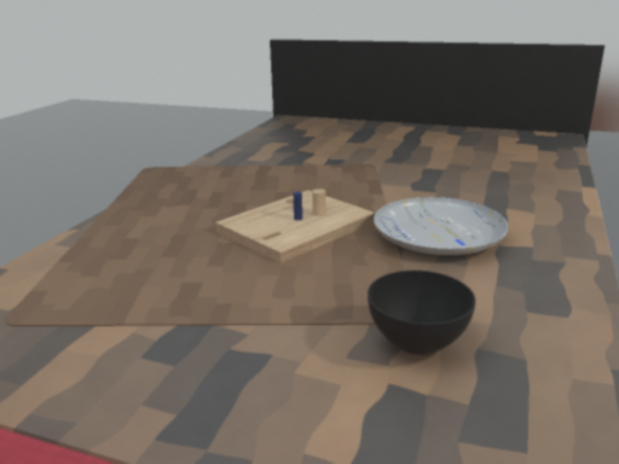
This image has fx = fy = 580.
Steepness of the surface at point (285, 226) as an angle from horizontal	1 deg
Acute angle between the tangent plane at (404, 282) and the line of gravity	11 deg
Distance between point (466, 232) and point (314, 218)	20 centimeters
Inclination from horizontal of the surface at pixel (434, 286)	76 deg
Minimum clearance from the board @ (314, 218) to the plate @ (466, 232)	1 centimeter
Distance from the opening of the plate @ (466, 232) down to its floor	2 centimeters
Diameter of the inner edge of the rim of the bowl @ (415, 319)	9 centimeters
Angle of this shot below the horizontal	24 deg
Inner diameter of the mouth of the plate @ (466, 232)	17 centimeters
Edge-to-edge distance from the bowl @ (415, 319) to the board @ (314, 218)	17 centimeters
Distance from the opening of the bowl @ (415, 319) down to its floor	5 centimeters
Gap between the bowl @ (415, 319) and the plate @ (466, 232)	11 centimeters
